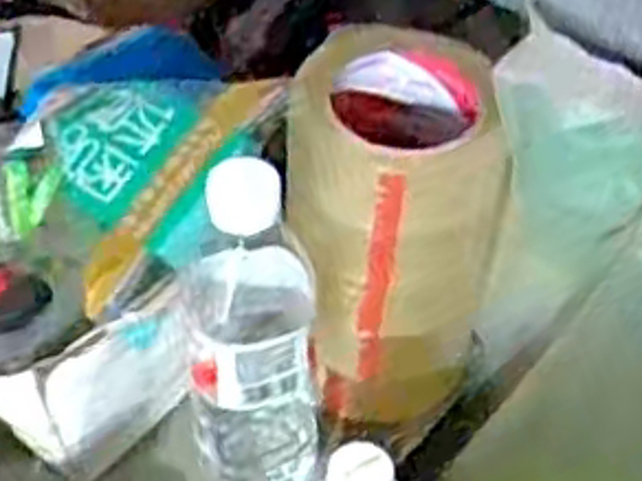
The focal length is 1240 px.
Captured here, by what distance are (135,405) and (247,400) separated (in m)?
0.12

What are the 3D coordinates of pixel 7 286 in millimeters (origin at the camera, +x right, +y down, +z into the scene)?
(-169, 25, 671)

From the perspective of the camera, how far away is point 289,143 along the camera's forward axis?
0.65m

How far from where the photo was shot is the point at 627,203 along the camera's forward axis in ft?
1.90

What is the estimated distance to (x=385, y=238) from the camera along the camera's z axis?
63.0 centimetres

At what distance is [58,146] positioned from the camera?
0.64 metres

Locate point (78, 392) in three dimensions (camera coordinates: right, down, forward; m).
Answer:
(-0.131, 0.082, 0.662)

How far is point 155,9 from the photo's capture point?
1.02 metres

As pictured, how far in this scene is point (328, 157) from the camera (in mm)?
642

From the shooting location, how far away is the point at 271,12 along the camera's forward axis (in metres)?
1.02

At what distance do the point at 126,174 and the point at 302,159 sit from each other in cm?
9.5

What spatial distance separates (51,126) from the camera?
0.65 metres

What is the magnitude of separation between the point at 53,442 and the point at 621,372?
298 millimetres

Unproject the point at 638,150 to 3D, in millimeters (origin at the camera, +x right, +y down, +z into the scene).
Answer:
(143, -40, 562)

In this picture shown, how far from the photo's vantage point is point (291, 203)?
26.22 inches

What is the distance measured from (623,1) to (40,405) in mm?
351
